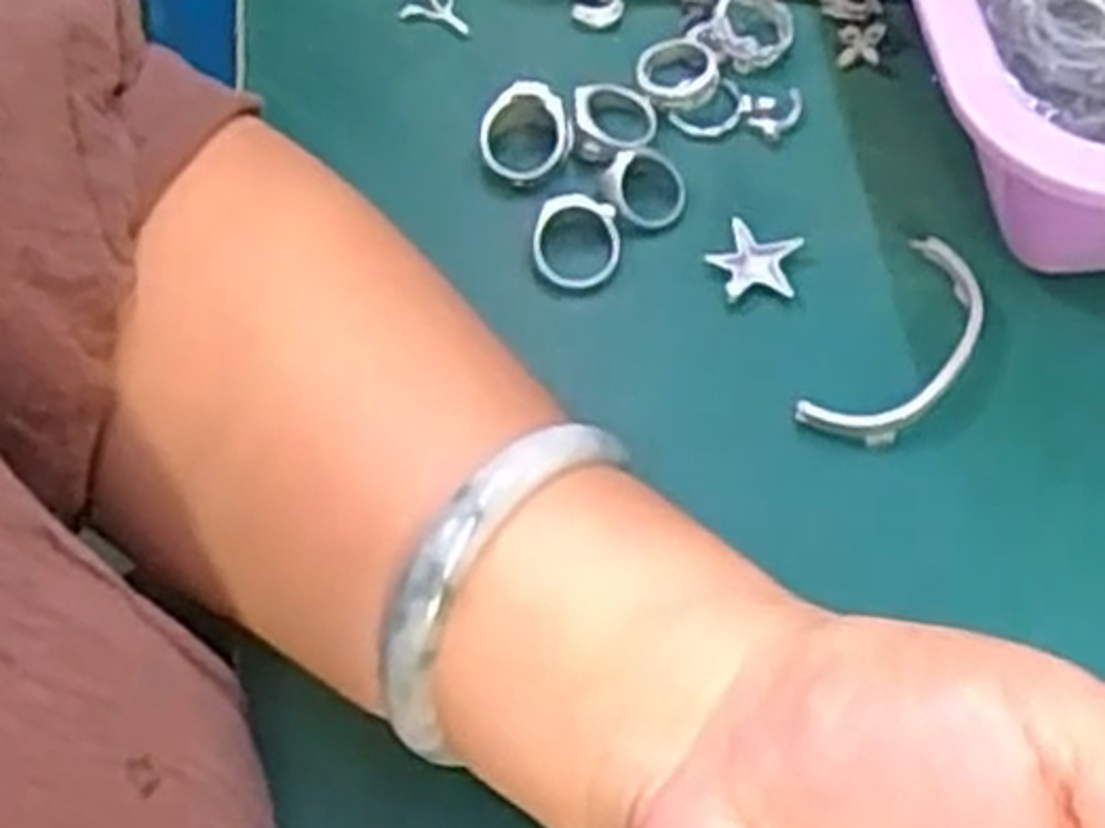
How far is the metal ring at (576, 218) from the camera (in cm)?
38.5
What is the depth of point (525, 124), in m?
0.390
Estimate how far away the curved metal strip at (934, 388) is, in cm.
36.5
